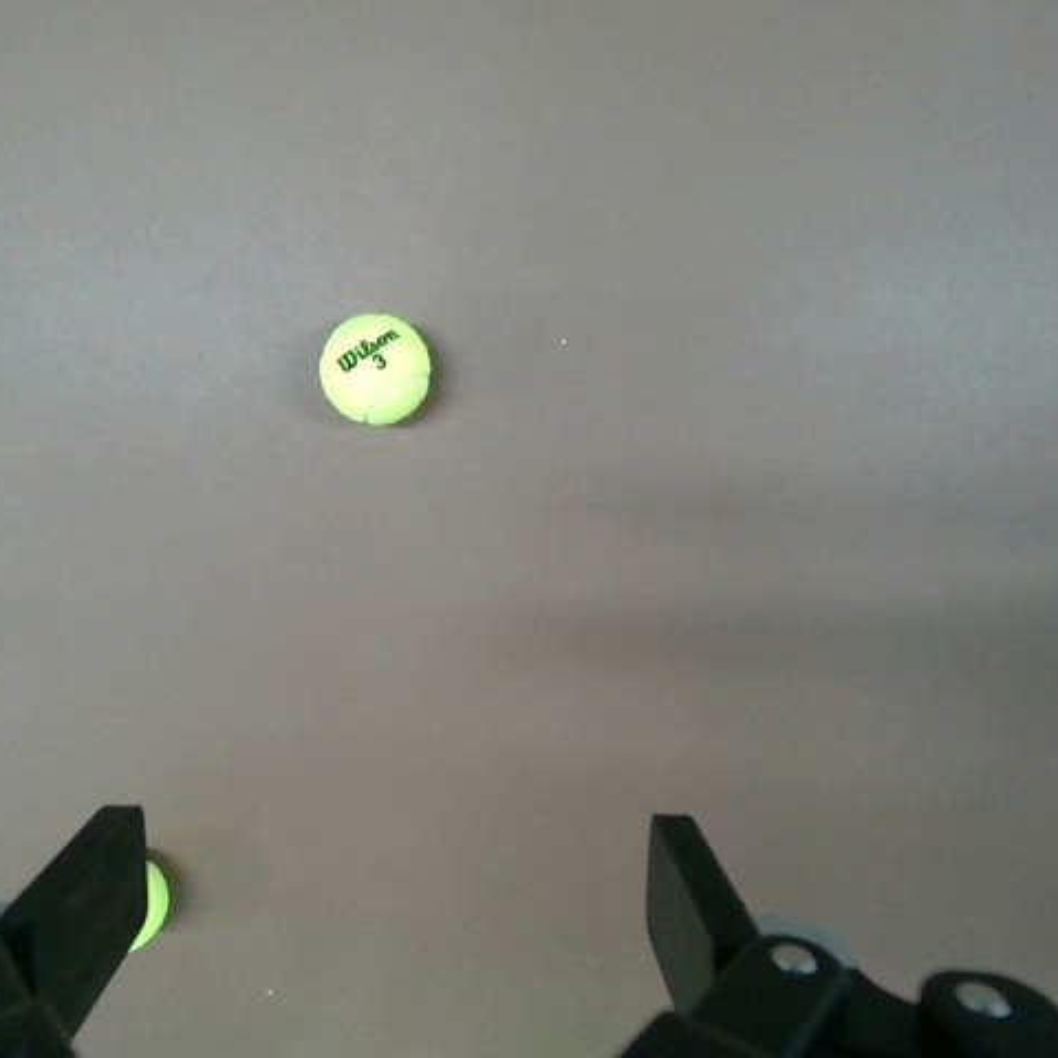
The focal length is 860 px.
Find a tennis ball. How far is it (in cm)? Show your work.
Location: (373, 369)
Edges: (320, 369), (430, 369)
Size in the image = 430 − 320 = 110 px
True size ≈ 6.7 cm
Depth = focal length × true size / size in the image = 860 × 6.7 / 110 = 52.4 cm
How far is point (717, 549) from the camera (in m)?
0.584
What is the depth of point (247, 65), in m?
0.541
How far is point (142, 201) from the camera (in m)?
0.557
